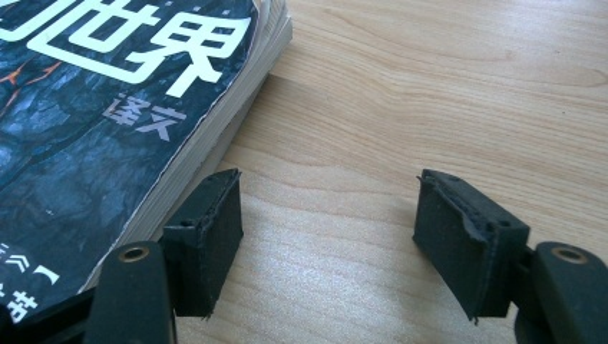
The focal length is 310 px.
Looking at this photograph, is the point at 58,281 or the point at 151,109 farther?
the point at 151,109

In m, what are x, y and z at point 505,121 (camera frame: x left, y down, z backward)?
(-0.086, -0.021, -0.131)

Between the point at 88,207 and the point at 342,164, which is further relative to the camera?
the point at 342,164

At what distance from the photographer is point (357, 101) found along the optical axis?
0.137 metres

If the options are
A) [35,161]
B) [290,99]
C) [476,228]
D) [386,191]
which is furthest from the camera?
[290,99]

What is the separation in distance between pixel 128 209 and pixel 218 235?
0.027 meters

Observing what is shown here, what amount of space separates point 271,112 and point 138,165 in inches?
2.43

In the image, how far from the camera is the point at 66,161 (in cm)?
8.9

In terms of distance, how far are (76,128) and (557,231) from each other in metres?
0.162

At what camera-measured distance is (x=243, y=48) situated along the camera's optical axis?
0.108m

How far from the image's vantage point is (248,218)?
110 millimetres

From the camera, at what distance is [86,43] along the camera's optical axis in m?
0.117

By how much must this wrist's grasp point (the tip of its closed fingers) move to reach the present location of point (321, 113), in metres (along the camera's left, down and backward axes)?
(0.001, -0.031, -0.021)

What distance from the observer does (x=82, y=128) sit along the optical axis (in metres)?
0.096

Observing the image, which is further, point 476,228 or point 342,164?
point 342,164

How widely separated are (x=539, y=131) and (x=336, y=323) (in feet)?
0.374

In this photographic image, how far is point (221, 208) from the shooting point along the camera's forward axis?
0.247ft

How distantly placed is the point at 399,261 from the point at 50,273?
0.315ft

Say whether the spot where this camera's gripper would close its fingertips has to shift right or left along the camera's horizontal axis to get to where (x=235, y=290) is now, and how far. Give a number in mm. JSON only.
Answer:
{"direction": "left", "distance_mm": 30}

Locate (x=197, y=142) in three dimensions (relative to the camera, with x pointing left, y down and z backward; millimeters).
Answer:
(32, -9, -95)

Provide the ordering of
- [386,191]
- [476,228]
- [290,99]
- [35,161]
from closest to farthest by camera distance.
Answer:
[476,228] → [35,161] → [386,191] → [290,99]

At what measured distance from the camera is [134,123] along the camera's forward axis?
95mm

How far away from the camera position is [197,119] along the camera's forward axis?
0.314 feet

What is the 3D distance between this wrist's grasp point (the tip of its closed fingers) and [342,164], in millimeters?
14

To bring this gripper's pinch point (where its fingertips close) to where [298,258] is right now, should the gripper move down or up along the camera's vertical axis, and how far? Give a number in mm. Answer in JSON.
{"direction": "down", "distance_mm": 22}

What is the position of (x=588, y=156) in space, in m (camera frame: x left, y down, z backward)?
(-0.113, -0.006, -0.122)

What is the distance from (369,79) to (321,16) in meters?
0.052
